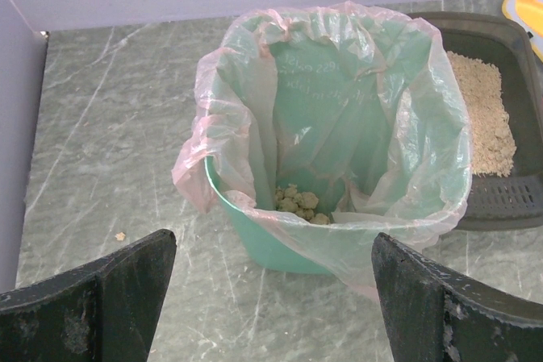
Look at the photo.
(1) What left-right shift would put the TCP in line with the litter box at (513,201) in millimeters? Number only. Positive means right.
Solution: 309
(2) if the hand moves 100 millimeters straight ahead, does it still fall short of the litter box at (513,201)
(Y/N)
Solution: Y.
